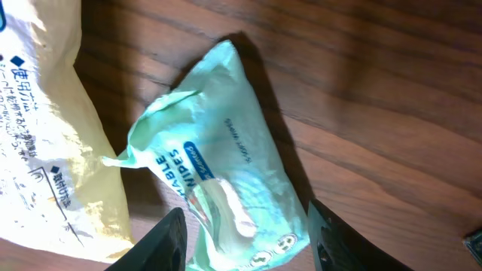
Tell me the sideways offset of the wipes pack @ (201, 142) relative to the end effector.
-> left by 15 millimeters
How far is it, along the gripper's heading, from the fingertips to the wipes pack @ (201, 142)?
[A] 9 millimeters
[B] 19 millimeters
[C] 2 millimeters
[D] 4 millimeters
-> B
vertical offset, wrist-cam image, gripper line to the wipes pack @ (201, 142)
[A] down by 26 millimeters
[B] up by 26 millimeters
-> B
